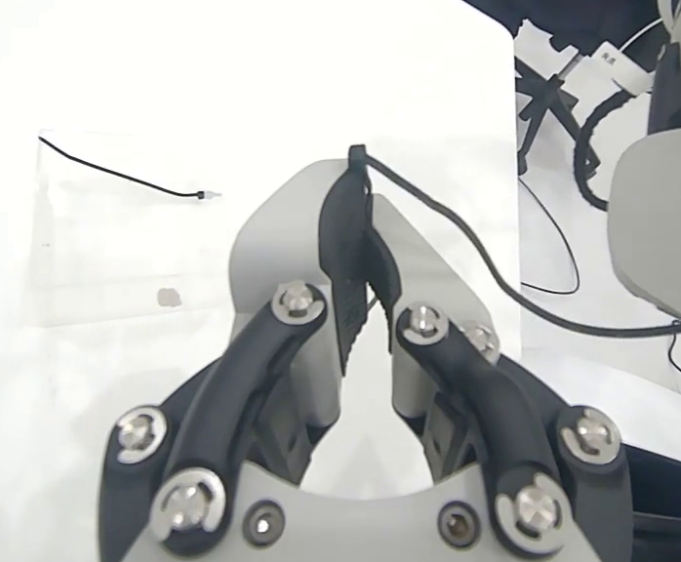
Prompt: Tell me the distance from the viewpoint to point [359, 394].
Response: Somewhere near 29.2 centimetres.

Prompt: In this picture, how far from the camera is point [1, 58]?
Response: Estimated at 28.8 centimetres.

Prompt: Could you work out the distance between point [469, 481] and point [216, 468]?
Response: About 3.5 centimetres, straight-line.

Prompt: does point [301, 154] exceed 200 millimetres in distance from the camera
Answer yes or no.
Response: Yes.

